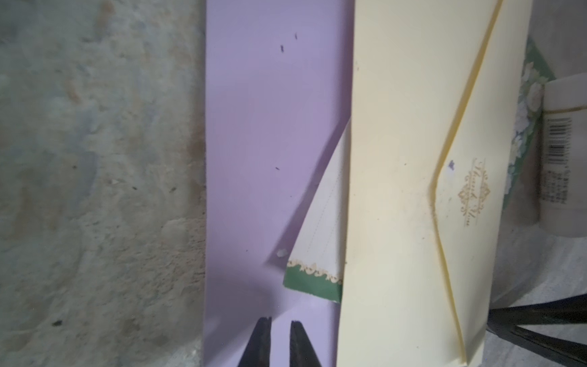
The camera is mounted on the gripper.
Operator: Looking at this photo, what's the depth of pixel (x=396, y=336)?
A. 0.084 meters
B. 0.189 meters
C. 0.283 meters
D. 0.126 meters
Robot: D
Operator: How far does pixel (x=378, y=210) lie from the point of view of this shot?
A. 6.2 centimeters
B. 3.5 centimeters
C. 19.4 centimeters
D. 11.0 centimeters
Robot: D
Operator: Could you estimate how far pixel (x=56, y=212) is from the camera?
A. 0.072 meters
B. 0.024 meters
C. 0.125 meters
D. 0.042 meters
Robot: A
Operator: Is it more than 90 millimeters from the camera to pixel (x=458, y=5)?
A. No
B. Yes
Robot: B
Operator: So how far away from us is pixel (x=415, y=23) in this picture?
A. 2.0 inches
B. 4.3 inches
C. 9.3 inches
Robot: B
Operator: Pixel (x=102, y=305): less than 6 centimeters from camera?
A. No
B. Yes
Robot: A
